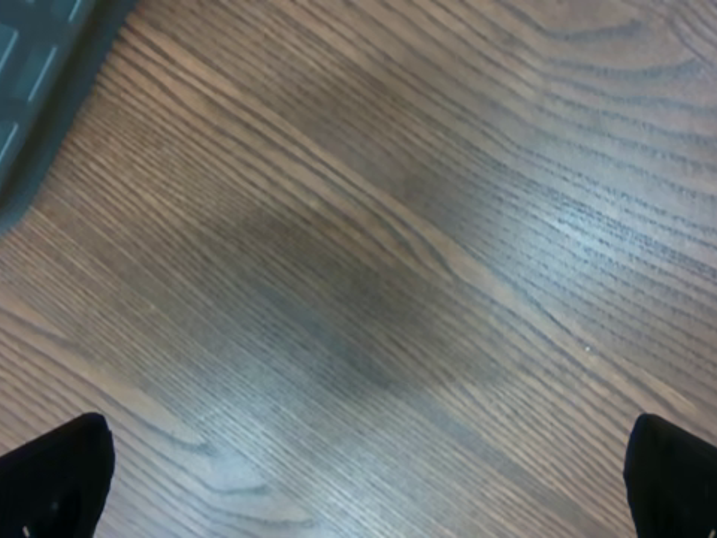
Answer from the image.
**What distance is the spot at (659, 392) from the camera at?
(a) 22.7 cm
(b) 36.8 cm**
(a) 22.7 cm

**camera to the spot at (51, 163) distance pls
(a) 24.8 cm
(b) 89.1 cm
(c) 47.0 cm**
(a) 24.8 cm

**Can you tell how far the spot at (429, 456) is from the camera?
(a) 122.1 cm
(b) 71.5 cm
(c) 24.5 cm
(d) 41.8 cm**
(c) 24.5 cm

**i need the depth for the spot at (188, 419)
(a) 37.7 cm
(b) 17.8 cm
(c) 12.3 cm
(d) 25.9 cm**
(d) 25.9 cm

